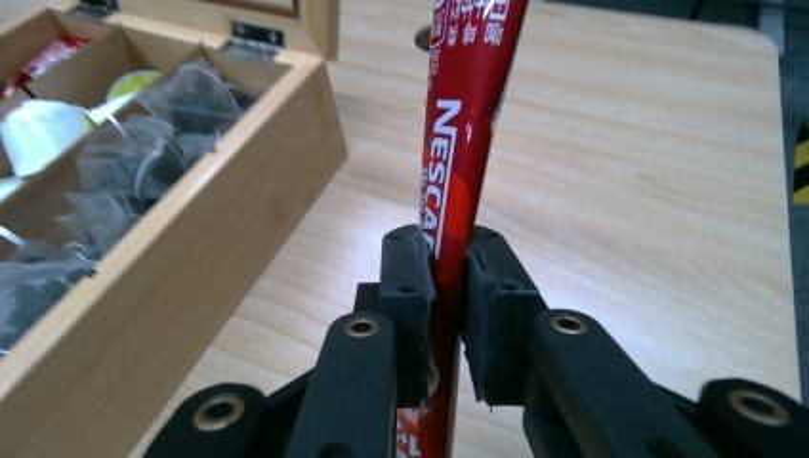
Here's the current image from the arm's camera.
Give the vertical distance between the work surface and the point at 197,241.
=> About 5.4 centimeters.
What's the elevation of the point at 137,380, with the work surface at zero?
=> About 2.7 centimeters.
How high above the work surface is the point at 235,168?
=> About 6.6 centimeters.
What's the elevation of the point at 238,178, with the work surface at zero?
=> About 6.1 centimeters.
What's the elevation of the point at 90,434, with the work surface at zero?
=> About 3.0 centimeters.
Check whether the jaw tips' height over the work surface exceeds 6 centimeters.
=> Yes.
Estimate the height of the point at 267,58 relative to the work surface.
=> About 7.3 centimeters.
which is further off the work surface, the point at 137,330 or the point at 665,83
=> The point at 137,330.
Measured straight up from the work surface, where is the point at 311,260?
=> About 0.0 centimeters.
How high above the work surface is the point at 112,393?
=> About 3.5 centimeters.
